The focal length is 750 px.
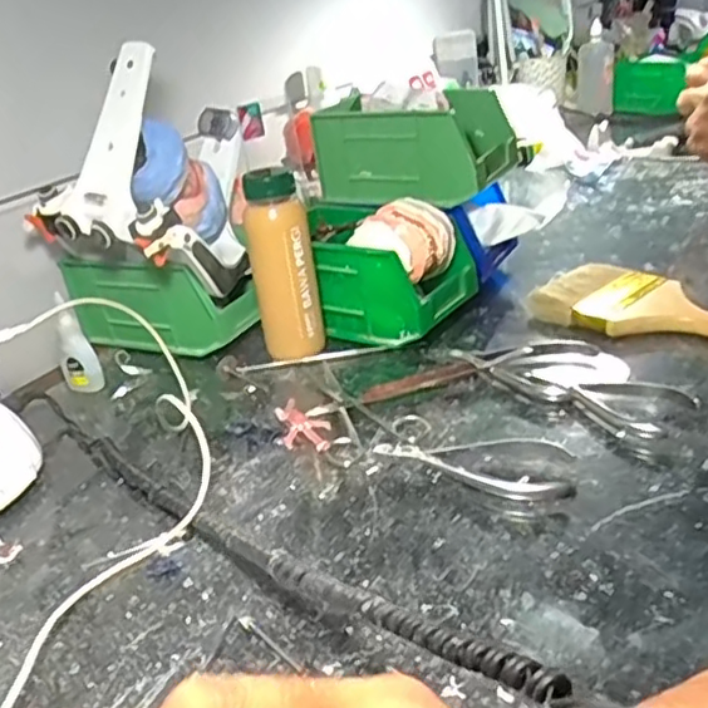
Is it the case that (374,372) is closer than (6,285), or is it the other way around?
(374,372)

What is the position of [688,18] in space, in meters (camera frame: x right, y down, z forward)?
(0.955, -0.958, 2.147)

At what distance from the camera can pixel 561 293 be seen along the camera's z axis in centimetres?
63.7

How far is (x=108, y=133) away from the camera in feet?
1.925

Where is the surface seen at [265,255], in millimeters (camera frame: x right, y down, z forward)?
(-70, -78, 592)

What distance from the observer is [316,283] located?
0.614 m

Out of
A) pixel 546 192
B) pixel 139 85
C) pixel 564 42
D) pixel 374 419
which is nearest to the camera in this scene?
pixel 374 419

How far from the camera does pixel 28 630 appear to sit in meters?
0.390

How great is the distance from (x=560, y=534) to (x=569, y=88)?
3.983 ft

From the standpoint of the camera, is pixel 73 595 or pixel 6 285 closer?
pixel 73 595

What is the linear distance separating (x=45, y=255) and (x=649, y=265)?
0.560 meters

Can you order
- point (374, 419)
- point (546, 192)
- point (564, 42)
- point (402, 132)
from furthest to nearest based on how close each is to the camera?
1. point (564, 42)
2. point (546, 192)
3. point (402, 132)
4. point (374, 419)

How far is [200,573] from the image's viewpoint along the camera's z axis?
0.412 metres

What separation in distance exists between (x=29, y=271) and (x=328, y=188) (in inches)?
11.22

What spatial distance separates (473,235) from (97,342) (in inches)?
14.11

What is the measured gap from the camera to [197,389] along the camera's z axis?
23.82 inches

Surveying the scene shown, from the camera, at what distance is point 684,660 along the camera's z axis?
12.75 inches

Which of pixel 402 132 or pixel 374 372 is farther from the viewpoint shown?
pixel 402 132

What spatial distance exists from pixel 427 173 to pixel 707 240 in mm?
315

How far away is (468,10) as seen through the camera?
1354 millimetres

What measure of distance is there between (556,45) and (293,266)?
1.042 m

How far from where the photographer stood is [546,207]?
106.9 cm

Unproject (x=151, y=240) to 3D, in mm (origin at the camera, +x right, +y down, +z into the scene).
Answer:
(-152, -85, 566)
